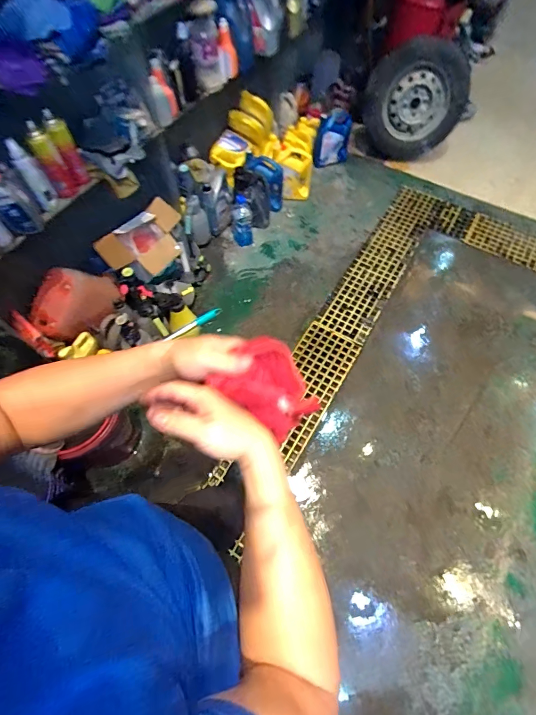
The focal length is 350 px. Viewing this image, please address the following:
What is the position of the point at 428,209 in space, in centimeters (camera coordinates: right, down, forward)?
(102.9, -95.1, 224.5)

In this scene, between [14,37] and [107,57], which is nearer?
[14,37]

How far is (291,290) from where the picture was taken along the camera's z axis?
1807 millimetres

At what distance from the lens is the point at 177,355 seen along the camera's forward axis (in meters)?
0.407

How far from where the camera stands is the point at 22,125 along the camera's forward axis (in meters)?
0.970

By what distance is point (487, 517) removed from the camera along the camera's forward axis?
4.494 ft

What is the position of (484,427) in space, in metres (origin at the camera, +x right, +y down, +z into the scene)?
(0.960, 0.309, 1.548)

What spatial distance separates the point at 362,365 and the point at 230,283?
31.45 inches

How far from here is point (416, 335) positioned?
1766mm

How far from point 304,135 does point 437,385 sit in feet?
5.900

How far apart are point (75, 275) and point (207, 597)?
1.344 m

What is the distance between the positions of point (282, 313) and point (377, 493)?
962mm

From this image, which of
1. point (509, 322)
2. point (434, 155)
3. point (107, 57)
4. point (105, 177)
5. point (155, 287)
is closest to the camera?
point (107, 57)

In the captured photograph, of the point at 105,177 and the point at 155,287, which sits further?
the point at 155,287

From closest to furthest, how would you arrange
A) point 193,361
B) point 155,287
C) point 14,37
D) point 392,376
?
1. point 193,361
2. point 14,37
3. point 155,287
4. point 392,376

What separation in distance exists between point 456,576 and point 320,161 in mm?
2429

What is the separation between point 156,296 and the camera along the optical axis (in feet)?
4.827

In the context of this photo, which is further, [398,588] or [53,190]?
[398,588]

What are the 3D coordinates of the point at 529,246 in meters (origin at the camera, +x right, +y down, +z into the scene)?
(1.622, -0.689, 2.172)

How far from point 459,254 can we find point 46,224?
2097 mm

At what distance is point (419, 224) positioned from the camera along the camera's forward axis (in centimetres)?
217.1

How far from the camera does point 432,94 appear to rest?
7.280 feet

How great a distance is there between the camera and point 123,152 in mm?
1215
